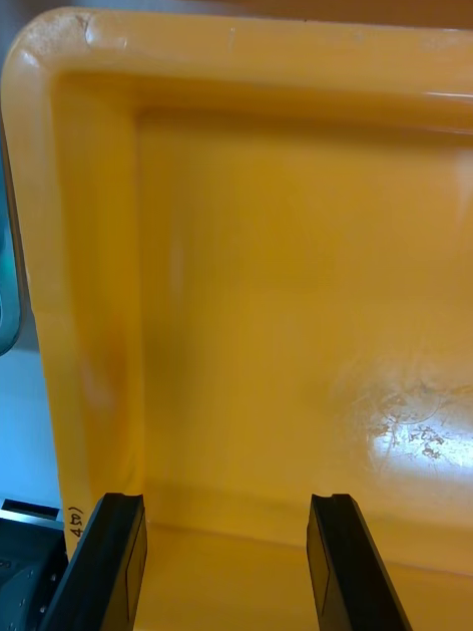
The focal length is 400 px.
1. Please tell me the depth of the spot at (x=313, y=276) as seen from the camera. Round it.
Close to 8 inches.
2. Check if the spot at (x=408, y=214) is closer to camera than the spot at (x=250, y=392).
yes
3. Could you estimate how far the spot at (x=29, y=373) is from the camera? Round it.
I'd estimate 10 inches.
